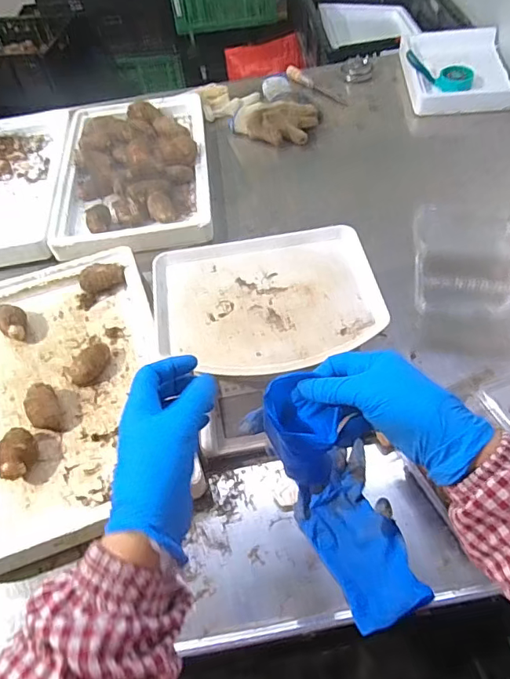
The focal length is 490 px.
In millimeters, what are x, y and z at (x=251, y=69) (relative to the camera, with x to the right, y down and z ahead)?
(-15, -1120, 2034)

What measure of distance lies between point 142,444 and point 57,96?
8.479 ft

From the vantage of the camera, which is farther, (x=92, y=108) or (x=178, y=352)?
(x=92, y=108)

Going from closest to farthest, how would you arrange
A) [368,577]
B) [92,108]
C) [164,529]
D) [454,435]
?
1. [164,529]
2. [454,435]
3. [368,577]
4. [92,108]

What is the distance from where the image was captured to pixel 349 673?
43.64 inches

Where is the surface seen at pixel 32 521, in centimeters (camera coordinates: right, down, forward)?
(-27.5, 22.5, 60.7)

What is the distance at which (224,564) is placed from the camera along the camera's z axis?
58.0cm

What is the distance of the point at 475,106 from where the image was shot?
3.616 ft

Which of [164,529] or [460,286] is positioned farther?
[460,286]

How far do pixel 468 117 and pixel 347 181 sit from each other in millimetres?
377

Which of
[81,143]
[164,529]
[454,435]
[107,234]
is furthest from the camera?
[81,143]

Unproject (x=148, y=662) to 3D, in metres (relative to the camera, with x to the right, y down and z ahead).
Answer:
(-0.057, 0.174, 0.265)

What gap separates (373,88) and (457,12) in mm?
515

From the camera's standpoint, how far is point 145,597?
0.947 feet

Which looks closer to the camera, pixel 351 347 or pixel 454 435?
pixel 454 435

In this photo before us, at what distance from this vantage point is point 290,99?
47.04 inches

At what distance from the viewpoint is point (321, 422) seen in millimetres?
389

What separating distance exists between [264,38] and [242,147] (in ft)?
5.613

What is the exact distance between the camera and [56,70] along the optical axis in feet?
7.694

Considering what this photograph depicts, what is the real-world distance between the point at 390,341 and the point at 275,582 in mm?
391

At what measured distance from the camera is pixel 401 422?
0.350 meters

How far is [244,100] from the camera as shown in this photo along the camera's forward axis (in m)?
1.221

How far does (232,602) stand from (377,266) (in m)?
0.556
